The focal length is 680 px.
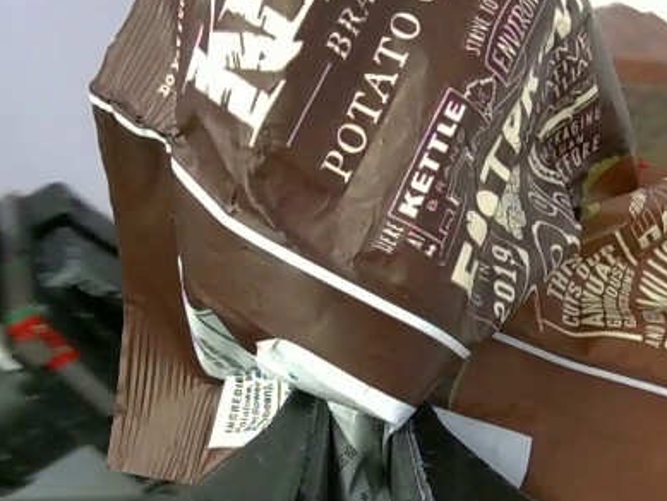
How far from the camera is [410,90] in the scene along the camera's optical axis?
9.8 centimetres

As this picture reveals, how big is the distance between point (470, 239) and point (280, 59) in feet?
0.125

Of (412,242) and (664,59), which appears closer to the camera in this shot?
(412,242)

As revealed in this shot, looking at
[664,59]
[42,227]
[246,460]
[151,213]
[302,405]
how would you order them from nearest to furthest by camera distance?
[246,460]
[302,405]
[151,213]
[42,227]
[664,59]

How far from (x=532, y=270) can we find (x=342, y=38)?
0.050m

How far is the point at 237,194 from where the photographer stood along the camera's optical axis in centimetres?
10.0

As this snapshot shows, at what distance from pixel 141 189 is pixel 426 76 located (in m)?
0.064

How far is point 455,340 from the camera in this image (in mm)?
102

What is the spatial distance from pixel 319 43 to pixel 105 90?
4.7 centimetres

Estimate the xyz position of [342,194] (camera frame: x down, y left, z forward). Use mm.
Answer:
(-8, -1, 98)

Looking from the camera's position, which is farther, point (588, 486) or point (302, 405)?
point (588, 486)

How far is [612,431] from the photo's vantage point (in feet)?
0.480

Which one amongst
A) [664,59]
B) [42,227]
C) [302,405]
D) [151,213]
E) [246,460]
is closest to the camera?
[246,460]

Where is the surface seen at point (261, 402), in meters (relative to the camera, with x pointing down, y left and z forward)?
(0.032, 0.015, 0.139)

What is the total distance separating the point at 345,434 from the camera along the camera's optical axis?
0.364 feet

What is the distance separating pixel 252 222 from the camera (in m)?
0.099

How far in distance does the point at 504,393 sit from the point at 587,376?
0.023m

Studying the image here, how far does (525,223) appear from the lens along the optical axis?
11.5 cm

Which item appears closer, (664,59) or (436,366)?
(436,366)

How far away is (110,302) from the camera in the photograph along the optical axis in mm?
205

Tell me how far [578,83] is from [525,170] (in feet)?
0.099

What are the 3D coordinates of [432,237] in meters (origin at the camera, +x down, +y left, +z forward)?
(-0.002, -0.014, 0.098)

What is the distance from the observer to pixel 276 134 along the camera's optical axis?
9.6 centimetres
